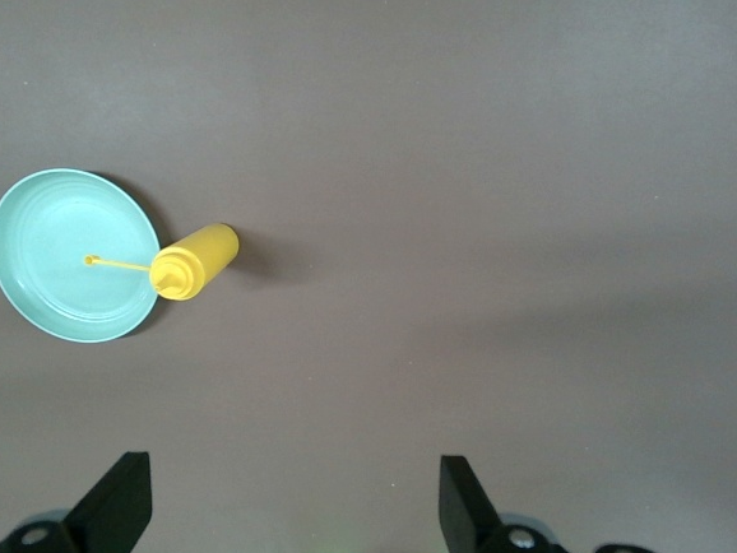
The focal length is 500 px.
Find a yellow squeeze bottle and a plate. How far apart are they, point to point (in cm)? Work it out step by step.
Yellow squeeze bottle: pixel (191, 261), depth ≈ 41.0 cm
Plate: pixel (58, 217), depth ≈ 55.4 cm
Offset across the image ≈ 20.2 cm
Depth offset = 55.4 − 41.0 = 14.4 cm
Distance = √(offset across the image² + depth offset²) = √(20.2² + 14.4²) = 24.8 cm
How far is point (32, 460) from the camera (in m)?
0.654
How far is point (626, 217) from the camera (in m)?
0.514
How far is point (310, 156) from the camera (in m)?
0.519
